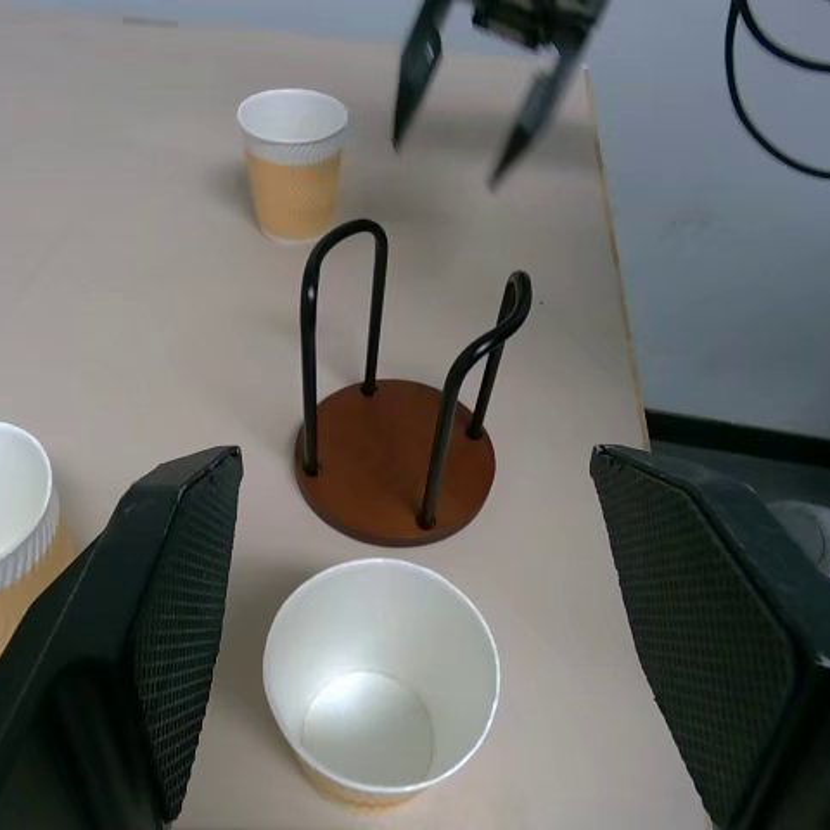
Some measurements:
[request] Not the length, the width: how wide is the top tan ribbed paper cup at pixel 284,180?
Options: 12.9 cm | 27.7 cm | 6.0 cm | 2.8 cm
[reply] 6.0 cm
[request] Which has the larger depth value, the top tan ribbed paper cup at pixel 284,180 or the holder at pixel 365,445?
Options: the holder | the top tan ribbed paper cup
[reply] the top tan ribbed paper cup
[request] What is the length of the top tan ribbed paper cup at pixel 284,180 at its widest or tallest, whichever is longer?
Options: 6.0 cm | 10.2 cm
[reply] 10.2 cm
